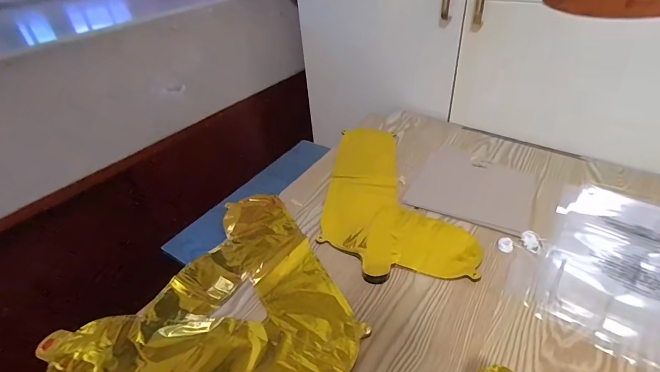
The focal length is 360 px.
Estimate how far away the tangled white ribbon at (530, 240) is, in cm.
52.8
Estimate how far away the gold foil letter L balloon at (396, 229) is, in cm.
65.0
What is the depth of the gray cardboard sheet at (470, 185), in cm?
63.6
